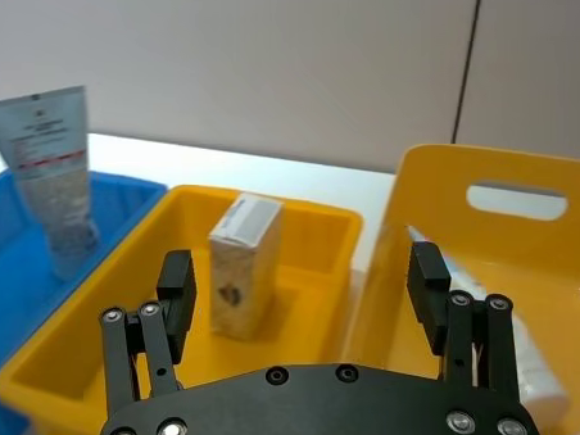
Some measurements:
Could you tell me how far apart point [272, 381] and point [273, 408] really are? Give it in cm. 0.9 cm
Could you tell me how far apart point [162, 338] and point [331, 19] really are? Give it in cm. 47.8 cm
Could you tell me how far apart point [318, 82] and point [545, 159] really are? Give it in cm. 28.2 cm
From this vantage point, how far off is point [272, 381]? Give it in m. 0.121 m
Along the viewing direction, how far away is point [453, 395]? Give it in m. 0.114 m
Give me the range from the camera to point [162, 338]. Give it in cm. 14.6 cm
